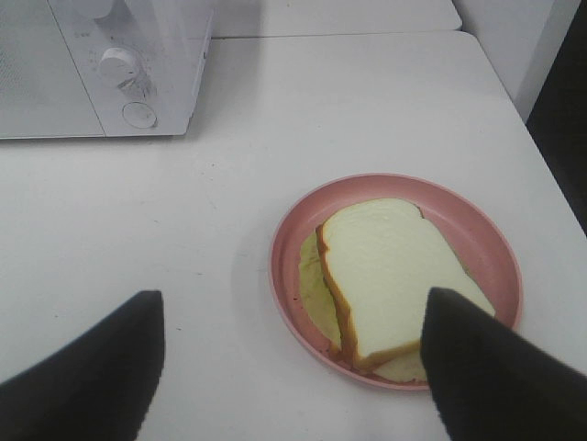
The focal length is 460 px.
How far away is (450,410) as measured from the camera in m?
0.105

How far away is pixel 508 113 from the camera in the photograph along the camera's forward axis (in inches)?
22.41

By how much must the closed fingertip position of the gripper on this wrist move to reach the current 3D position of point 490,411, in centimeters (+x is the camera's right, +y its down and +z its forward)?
(3.7, 0.8, -3.4)

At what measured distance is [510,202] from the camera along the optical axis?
1.549 ft

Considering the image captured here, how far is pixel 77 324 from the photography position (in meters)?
0.393

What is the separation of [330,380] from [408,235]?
0.430ft

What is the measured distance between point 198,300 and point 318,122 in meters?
0.271

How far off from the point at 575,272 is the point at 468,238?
0.318 feet

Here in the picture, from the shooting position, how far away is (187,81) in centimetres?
53.3

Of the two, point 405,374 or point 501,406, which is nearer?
point 501,406

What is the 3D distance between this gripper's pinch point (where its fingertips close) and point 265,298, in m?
0.289

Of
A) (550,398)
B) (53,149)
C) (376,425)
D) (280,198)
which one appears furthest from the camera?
(53,149)

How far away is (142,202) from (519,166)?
0.410m

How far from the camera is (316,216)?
445mm

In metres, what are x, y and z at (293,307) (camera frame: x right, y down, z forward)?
(0.000, 0.088, 0.387)

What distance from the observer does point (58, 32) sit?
43.3 cm

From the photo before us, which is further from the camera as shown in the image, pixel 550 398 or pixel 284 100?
pixel 284 100

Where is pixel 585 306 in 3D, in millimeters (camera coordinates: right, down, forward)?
(248, 88, 392)

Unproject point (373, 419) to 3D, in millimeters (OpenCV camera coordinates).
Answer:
(58, 157, 335)

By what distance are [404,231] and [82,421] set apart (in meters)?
0.333

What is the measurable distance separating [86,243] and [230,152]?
183mm

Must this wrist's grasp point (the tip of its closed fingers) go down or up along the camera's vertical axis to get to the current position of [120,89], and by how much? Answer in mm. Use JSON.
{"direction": "up", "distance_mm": 149}

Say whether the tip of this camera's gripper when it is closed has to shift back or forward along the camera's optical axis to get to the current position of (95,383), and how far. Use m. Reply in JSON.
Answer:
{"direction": "back", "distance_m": 0.040}

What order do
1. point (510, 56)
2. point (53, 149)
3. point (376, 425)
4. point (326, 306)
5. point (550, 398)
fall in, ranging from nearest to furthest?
point (550, 398) → point (376, 425) → point (326, 306) → point (53, 149) → point (510, 56)

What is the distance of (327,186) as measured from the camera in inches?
17.66

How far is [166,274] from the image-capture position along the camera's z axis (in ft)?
1.390

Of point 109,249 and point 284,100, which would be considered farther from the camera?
point 284,100
